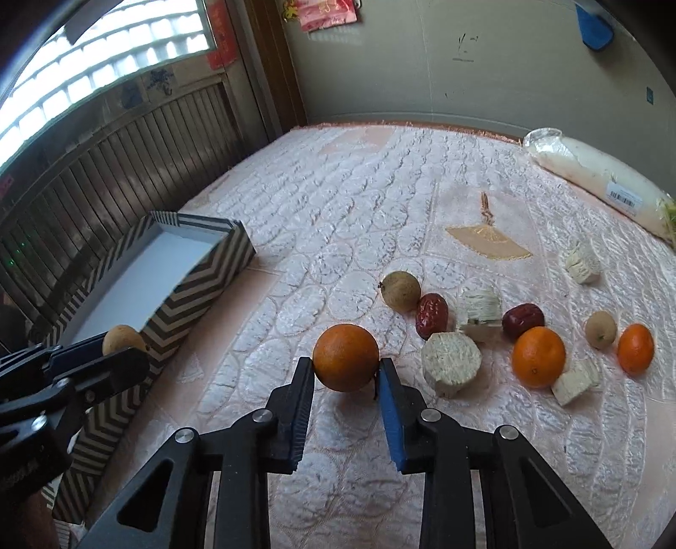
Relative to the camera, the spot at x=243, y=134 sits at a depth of 57.0 centimeters.
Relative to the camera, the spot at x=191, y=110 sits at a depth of 42.5 centimeters.
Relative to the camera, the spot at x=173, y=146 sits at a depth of 41.9 centimeters.
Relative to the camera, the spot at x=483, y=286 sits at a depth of 15.8 centimeters.
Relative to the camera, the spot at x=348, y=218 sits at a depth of 23.6 centimeters.
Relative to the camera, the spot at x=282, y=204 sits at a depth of 28.1 centimeters.
